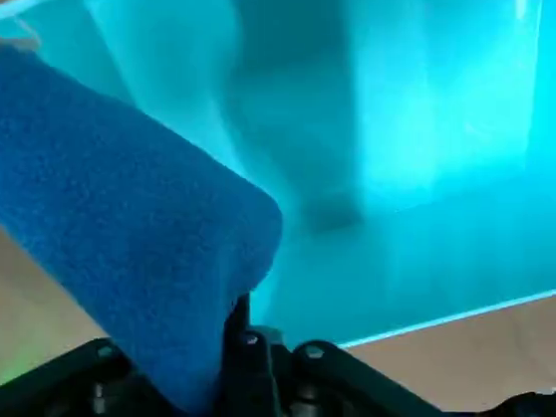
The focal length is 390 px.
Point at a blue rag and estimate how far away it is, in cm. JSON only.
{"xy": [155, 237], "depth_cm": 10.5}
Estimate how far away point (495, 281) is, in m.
0.25
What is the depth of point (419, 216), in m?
0.31
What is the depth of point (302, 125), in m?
0.27
